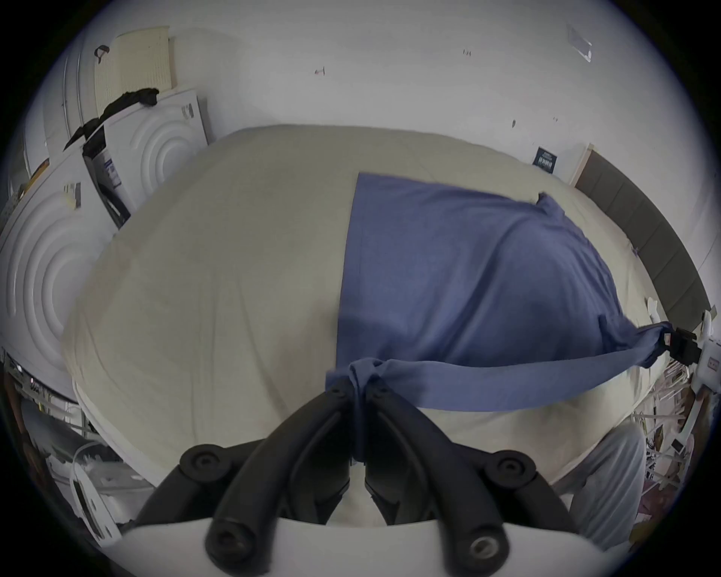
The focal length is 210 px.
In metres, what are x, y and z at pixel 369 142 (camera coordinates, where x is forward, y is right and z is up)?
(0.571, 0.026, 0.466)

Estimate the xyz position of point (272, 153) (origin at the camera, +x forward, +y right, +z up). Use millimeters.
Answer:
(497, -255, 391)

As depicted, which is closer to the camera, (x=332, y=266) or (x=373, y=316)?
(x=373, y=316)

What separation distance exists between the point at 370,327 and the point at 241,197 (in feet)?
1.19

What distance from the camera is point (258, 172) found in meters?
0.42

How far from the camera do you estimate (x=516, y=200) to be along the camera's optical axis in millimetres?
415

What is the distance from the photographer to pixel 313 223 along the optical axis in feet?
1.01

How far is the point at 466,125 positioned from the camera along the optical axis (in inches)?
29.76

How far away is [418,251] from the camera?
11.23 inches

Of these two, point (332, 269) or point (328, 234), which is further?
point (328, 234)

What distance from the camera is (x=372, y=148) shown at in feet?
1.73

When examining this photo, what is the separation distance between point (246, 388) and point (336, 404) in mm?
148

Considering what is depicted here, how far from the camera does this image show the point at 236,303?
228mm

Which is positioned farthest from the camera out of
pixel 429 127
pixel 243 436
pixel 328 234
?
pixel 429 127

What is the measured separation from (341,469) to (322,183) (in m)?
0.43

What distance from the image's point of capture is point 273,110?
73.8 cm

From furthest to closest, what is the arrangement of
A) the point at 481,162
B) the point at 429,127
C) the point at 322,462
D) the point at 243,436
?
the point at 429,127 > the point at 481,162 > the point at 243,436 > the point at 322,462

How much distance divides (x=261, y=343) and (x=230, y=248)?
16.5 centimetres

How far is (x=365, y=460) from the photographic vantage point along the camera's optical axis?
85 mm

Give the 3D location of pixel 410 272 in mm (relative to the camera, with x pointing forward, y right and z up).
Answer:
(262, 62, 21)

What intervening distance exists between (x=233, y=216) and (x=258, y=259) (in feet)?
0.44

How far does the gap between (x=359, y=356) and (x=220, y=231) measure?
30.0cm

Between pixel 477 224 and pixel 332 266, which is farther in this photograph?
pixel 477 224
